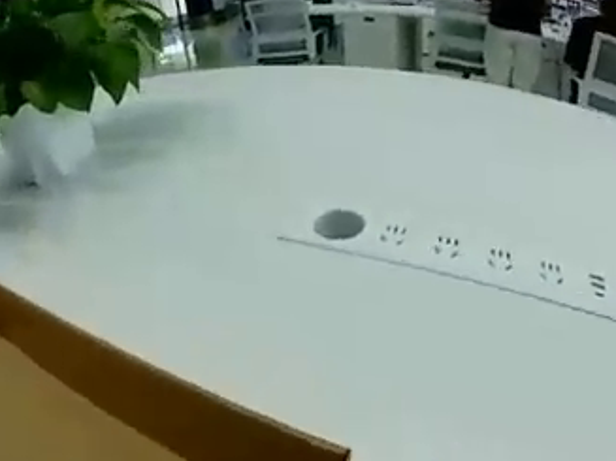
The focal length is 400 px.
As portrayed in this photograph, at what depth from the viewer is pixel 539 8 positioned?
1872 mm

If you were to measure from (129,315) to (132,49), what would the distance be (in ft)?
1.190

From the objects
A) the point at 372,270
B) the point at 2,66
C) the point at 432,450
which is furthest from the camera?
the point at 2,66

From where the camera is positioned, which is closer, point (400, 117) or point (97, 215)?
point (97, 215)

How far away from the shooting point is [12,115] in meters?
0.400

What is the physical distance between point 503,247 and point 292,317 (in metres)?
0.178

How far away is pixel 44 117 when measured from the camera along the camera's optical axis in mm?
448

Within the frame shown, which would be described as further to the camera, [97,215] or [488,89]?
[488,89]

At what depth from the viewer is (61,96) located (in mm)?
408

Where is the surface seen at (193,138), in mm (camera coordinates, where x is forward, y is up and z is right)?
(534, 134, -158)

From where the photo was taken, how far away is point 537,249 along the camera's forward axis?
0.948ft

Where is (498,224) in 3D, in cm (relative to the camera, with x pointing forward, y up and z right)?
(31.8, 1.0, 16.4)

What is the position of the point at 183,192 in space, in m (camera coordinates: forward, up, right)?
(0.400, 0.042, -0.128)

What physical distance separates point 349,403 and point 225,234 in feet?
0.613

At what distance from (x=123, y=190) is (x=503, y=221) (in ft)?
1.308

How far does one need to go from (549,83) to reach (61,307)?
2783 mm

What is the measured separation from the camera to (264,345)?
0.231 m

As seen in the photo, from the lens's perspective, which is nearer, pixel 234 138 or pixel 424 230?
pixel 424 230

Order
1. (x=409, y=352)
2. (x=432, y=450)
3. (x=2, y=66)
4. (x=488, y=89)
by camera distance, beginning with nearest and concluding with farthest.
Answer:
(x=432, y=450) < (x=409, y=352) < (x=2, y=66) < (x=488, y=89)

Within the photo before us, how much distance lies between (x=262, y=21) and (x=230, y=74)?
2.320m

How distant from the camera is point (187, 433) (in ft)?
0.519

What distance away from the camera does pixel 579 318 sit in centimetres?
22.7

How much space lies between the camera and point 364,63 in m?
2.798
